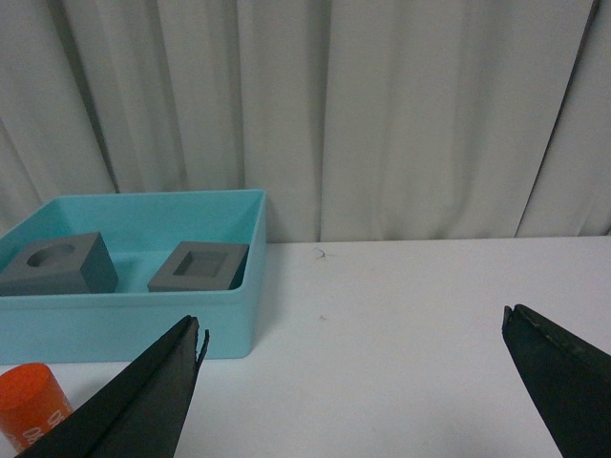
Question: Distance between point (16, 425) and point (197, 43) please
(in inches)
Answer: 16.4 in

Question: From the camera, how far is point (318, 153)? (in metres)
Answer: 0.543 m

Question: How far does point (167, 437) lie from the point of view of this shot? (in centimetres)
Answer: 8.2 cm

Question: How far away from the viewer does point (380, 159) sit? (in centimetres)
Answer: 53.4 cm

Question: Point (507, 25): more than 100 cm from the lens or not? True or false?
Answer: false

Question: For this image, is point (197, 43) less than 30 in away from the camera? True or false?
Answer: true

